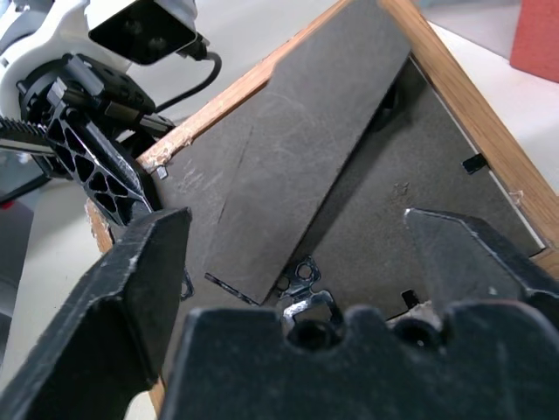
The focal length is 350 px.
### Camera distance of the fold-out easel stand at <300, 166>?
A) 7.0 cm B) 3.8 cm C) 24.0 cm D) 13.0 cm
D) 13.0 cm

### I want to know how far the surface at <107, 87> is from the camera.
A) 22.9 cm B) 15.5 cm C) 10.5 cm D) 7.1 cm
B) 15.5 cm

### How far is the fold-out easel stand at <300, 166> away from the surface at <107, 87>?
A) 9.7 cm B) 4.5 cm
A) 9.7 cm

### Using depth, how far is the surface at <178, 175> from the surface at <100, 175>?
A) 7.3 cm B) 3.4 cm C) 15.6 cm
B) 3.4 cm

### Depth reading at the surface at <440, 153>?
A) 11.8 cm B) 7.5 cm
A) 11.8 cm

